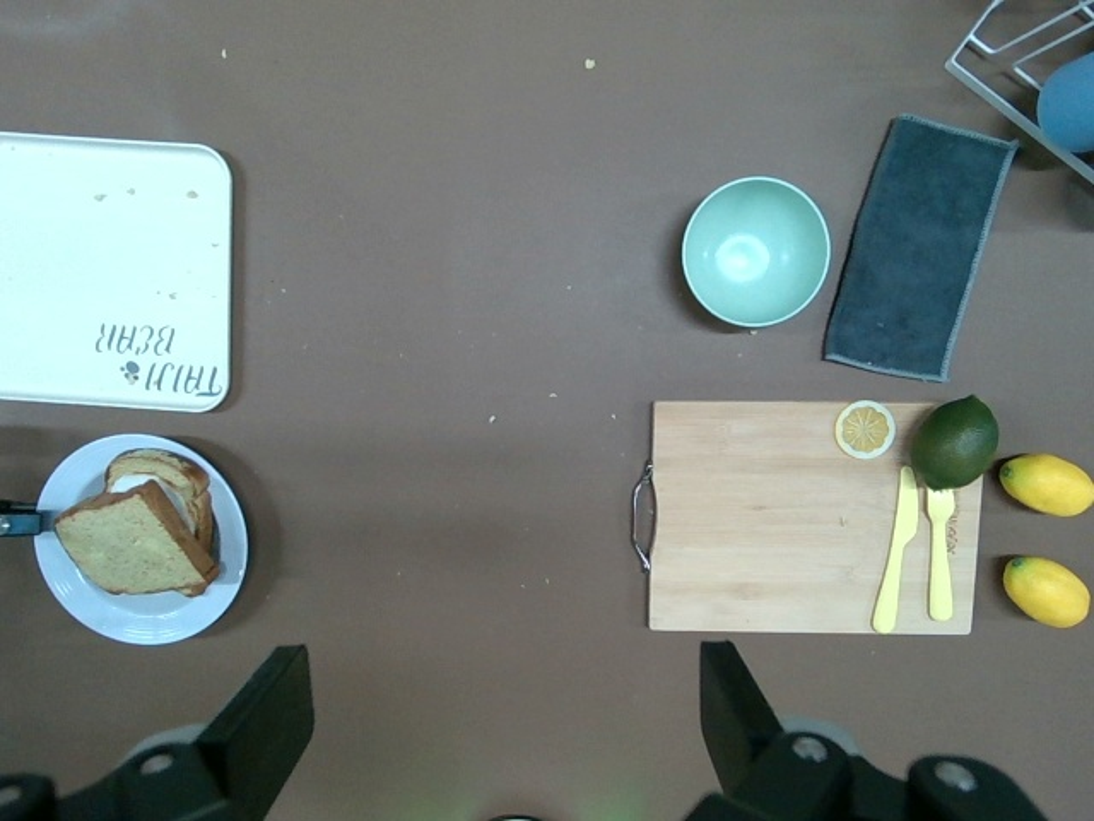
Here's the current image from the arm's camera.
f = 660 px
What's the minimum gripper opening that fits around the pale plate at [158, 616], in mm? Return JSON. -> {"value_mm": 224}
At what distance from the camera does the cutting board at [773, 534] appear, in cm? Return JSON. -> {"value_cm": 66.1}
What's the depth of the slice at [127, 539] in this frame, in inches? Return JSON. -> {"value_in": 24.5}
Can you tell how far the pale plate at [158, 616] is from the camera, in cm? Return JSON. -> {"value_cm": 68.3}
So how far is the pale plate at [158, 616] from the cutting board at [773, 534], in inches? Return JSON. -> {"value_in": 25.2}
